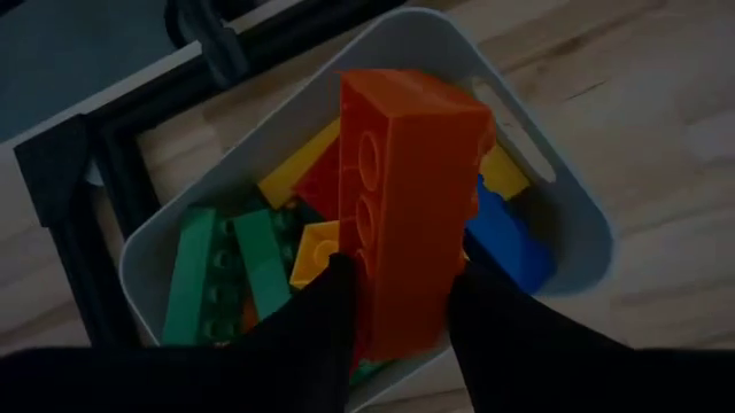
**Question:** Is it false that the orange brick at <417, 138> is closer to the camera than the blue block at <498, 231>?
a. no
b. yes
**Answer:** a

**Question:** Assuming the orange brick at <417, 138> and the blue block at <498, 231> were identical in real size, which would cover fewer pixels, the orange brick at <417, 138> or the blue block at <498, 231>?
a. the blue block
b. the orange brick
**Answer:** a

